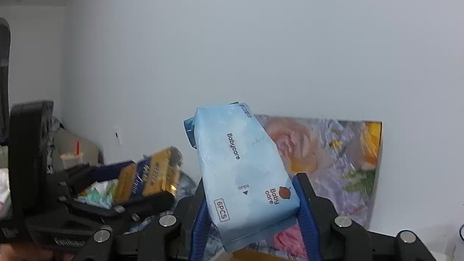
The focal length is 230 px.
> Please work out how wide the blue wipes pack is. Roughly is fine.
4 centimetres, roughly.
